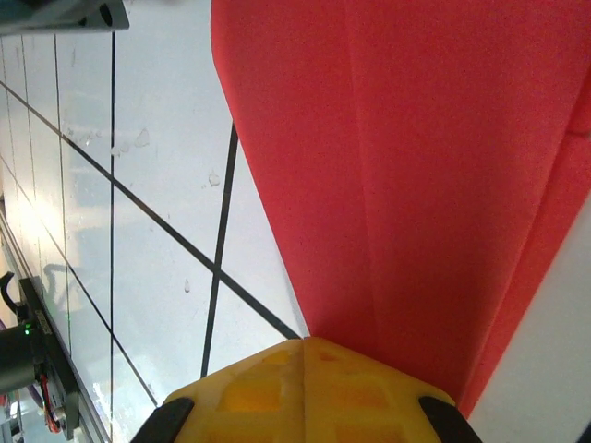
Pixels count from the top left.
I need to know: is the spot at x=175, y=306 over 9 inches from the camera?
nope
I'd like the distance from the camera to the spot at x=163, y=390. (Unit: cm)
roughly 17.6 centimetres
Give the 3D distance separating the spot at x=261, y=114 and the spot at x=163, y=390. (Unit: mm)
roughly 147 millimetres
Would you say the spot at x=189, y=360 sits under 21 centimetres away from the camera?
yep
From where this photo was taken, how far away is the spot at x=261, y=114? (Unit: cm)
roughly 9.5 centimetres
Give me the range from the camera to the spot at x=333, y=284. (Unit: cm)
roughly 8.5 centimetres
